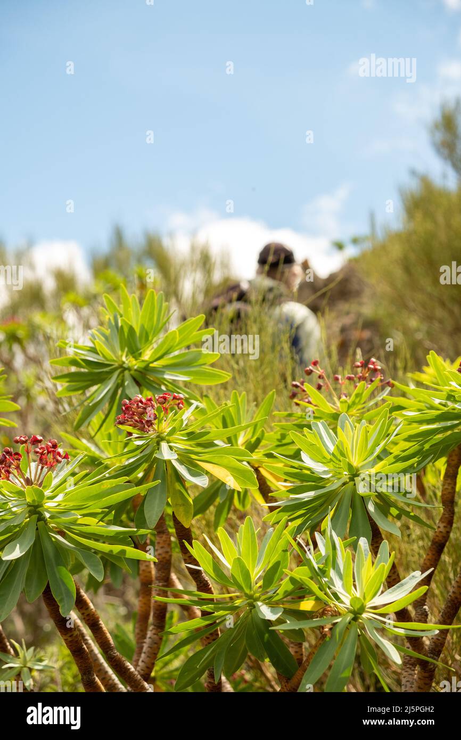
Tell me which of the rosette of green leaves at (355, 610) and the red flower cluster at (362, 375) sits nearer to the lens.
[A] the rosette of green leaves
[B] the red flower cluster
A
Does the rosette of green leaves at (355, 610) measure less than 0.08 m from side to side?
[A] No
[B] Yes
A
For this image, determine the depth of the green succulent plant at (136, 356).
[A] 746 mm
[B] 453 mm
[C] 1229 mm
C
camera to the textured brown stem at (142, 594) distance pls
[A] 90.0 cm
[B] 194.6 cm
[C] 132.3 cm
C
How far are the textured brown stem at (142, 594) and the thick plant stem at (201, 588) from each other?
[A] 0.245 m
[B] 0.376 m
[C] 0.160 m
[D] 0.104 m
A
